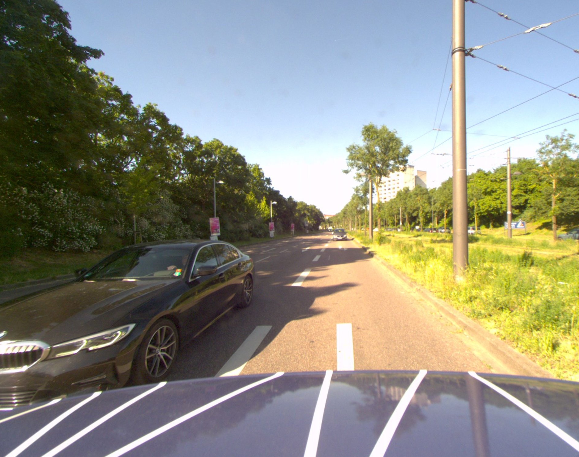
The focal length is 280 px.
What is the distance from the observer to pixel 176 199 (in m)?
29.2

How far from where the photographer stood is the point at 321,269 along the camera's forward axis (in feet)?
37.7

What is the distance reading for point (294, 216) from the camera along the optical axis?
74.0 metres

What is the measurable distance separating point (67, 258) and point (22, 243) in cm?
210

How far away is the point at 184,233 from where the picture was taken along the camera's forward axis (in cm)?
2672

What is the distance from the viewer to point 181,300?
378 cm

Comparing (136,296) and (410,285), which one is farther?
(410,285)

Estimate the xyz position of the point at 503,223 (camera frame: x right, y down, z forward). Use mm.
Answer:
(38809, -926, 44893)

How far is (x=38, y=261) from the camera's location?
14636 millimetres

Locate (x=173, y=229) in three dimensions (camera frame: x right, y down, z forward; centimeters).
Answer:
(-1018, 15, 2712)

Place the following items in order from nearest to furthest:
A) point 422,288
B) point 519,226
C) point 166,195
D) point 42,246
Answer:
point 422,288
point 42,246
point 166,195
point 519,226

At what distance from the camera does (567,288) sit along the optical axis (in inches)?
195

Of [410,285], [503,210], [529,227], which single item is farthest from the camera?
[503,210]

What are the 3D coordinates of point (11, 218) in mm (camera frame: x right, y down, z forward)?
(-12740, -451, 15147)

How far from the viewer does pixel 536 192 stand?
3939 cm

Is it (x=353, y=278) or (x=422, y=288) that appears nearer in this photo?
(x=422, y=288)

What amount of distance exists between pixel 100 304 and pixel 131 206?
17.4 meters

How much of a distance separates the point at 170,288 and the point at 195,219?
90.6ft

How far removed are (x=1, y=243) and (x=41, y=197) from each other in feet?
19.3

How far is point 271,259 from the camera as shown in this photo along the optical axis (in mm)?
16222

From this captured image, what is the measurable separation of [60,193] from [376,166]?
18.5 m

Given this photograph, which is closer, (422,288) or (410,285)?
(422,288)

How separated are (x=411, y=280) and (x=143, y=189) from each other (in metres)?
20.3
